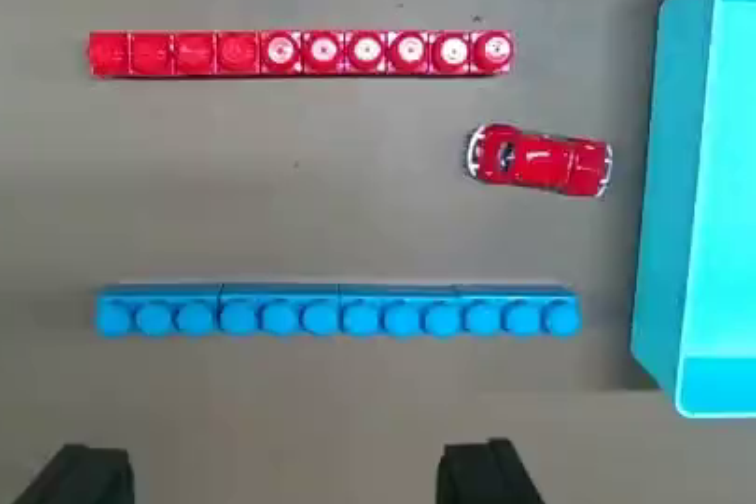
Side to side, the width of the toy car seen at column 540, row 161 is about 4.2cm.
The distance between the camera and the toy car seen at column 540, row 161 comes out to 56.3cm.
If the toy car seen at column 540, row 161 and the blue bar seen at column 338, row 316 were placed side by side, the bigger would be the blue bar.
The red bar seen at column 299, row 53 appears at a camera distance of 52.8cm.
